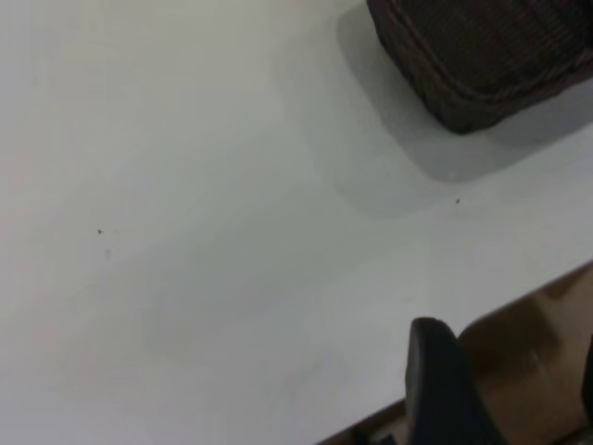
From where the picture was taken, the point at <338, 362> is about 0.42 meters away.
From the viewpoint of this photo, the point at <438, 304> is 0.43 meters away.
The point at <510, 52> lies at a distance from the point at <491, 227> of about 0.16 meters.
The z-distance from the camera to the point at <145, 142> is 0.50 meters.
